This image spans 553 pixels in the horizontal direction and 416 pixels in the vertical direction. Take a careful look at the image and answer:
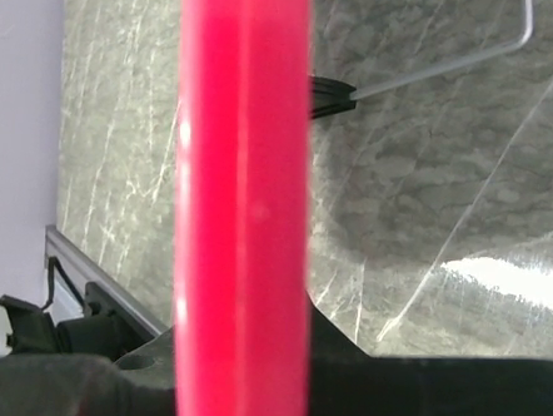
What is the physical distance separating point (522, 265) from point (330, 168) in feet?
0.432

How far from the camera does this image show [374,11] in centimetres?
28.7

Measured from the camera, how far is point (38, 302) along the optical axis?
0.800 metres

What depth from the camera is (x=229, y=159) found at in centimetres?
5.1

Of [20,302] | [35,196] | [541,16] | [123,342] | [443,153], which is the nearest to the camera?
[541,16]

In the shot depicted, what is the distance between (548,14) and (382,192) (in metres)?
0.121

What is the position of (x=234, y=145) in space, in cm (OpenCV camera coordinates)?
(-0.4, -0.6, 5.1)

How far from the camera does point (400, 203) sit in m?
0.278

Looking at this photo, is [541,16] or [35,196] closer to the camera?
[541,16]

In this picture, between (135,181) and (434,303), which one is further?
(135,181)

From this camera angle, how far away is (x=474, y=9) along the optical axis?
0.241 meters

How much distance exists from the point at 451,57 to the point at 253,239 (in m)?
0.234

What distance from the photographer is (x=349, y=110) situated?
0.995 ft

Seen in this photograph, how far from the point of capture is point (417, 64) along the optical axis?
0.266 m

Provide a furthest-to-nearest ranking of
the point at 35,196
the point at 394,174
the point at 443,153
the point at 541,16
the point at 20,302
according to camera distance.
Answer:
1. the point at 35,196
2. the point at 20,302
3. the point at 394,174
4. the point at 443,153
5. the point at 541,16

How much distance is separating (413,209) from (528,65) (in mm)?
92

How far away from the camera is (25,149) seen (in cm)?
72.9

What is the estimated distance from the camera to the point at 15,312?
491mm

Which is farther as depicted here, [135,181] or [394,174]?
[135,181]

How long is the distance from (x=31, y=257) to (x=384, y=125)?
676mm

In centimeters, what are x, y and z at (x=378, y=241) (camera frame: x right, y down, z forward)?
(6.1, 2.0, 29.1)

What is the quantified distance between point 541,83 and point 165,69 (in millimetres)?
347

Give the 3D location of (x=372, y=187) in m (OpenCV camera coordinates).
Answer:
(0.057, -0.012, 0.293)
